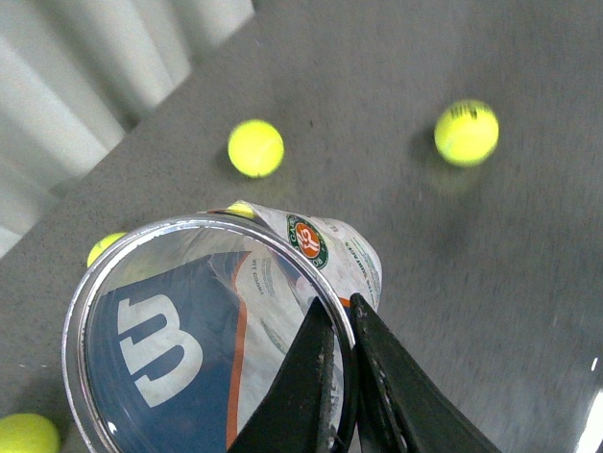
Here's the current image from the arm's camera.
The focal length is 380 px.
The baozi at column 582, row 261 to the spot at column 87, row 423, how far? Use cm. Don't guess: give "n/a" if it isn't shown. n/a
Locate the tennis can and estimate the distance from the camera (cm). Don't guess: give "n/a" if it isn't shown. column 176, row 331, 12.7 centimeters
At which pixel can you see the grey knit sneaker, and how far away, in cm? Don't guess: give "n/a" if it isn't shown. n/a
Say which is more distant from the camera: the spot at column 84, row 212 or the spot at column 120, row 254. the spot at column 84, row 212
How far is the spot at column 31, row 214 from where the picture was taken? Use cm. about 49.0 centimeters
